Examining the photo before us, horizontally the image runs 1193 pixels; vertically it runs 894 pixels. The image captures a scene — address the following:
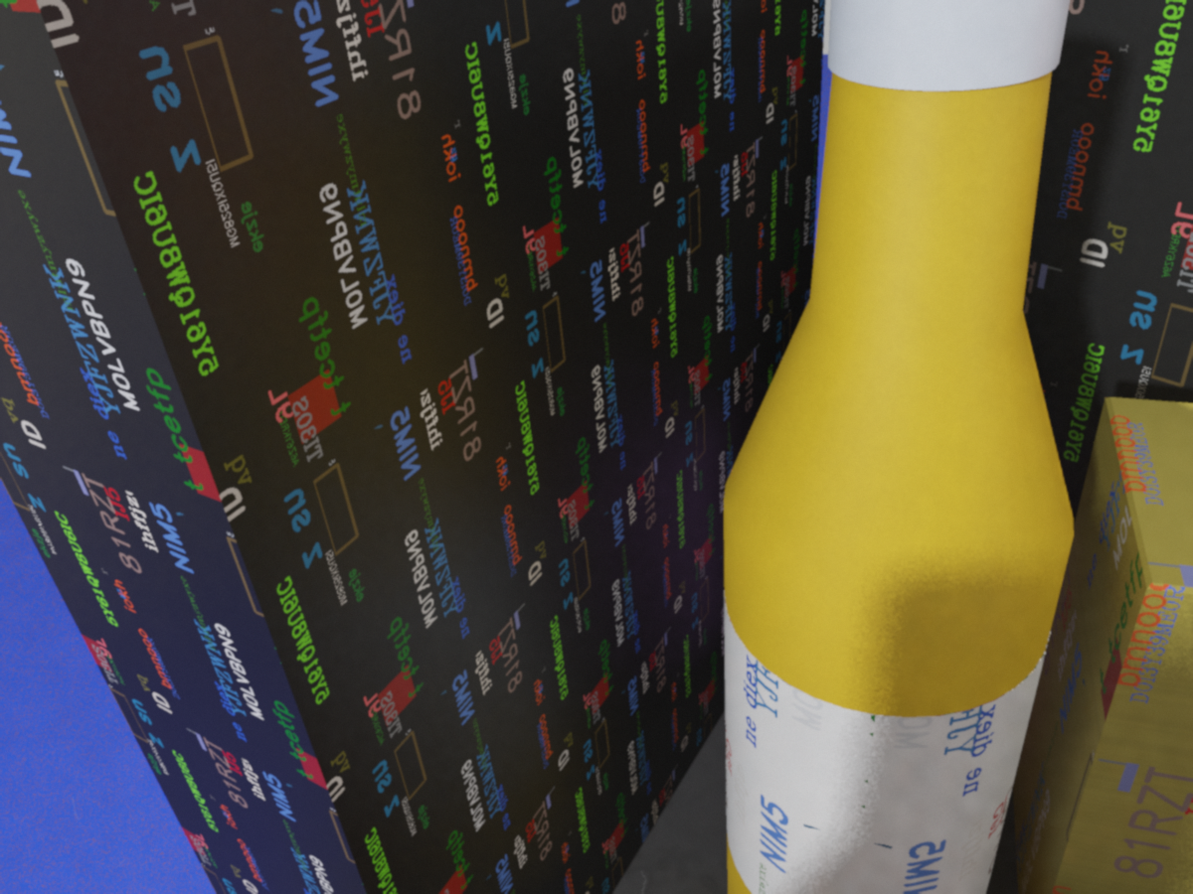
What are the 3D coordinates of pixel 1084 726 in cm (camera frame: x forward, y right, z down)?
(20.3, 9.9, 5.7)

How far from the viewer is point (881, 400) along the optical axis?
148 mm

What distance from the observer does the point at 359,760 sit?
6.14 inches

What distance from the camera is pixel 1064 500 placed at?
164 millimetres

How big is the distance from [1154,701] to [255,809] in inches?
6.35

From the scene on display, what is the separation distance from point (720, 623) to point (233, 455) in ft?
0.645

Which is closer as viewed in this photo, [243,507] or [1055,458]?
[243,507]

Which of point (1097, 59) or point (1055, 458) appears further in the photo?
point (1097, 59)

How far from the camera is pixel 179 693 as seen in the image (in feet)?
0.535

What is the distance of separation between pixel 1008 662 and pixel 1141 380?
120mm

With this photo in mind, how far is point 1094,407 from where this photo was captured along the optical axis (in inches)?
10.27

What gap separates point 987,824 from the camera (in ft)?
0.635

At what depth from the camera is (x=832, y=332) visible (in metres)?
0.151

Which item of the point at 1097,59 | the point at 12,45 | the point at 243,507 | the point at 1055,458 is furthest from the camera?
the point at 1097,59

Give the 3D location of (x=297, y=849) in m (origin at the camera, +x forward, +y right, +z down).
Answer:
(0.173, -0.052, 0.070)

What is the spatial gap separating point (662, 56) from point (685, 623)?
146mm

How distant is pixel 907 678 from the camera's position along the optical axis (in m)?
0.162

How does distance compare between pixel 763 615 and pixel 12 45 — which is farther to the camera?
pixel 763 615

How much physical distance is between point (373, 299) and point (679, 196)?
90mm

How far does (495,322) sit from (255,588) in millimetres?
57

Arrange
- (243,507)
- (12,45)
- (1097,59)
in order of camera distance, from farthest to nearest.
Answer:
(1097,59) > (243,507) > (12,45)

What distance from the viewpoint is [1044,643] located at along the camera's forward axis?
173mm

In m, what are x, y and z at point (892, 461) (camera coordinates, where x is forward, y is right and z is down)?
(0.149, 0.044, 0.002)
